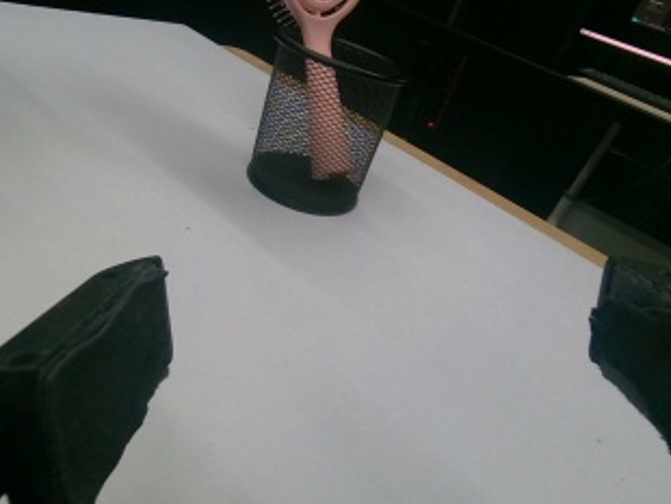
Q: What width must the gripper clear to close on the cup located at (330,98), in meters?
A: I'd estimate 0.078 m.
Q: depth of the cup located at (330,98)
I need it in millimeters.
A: Roughly 276 mm from the viewpoint.
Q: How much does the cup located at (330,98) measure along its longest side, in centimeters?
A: Around 12.3 cm long.
